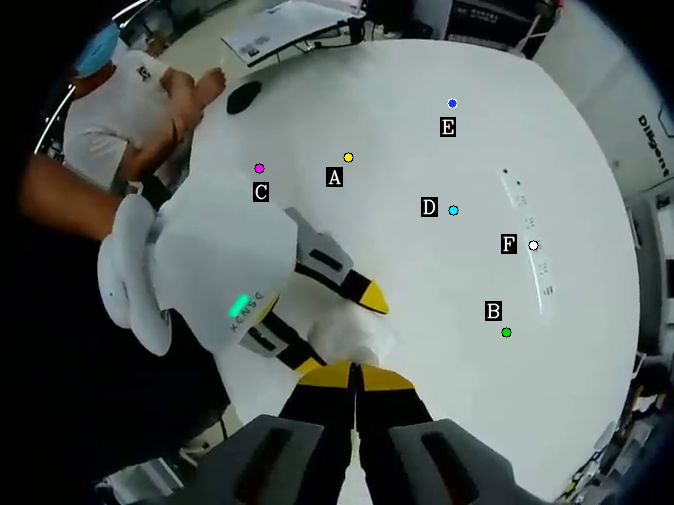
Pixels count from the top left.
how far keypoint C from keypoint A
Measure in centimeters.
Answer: ~15.6cm
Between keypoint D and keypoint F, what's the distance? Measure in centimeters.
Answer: ~17.2cm
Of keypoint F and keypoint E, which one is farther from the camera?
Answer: keypoint E
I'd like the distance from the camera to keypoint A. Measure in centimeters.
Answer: ~33.4cm
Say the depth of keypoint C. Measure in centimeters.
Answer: ~34.7cm
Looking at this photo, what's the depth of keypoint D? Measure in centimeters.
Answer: ~30.8cm
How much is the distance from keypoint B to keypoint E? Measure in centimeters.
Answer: ~44.5cm
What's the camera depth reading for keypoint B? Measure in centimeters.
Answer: ~27.7cm
